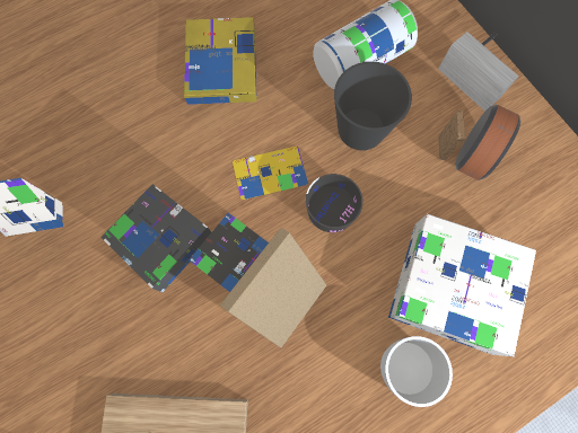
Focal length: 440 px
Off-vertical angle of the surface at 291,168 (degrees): 90
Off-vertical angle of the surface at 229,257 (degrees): 90
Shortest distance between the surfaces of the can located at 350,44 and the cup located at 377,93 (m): 0.013
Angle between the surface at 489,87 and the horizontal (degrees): 89
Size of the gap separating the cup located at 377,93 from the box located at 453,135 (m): 0.058
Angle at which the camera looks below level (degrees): 74
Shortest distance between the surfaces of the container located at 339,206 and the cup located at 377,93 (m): 0.047
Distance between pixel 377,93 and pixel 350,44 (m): 0.066
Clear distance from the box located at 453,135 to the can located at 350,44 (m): 0.112
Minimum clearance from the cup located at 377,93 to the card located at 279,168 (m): 0.055
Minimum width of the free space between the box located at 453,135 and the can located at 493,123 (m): 0.010
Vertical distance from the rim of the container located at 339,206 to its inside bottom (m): 0.030
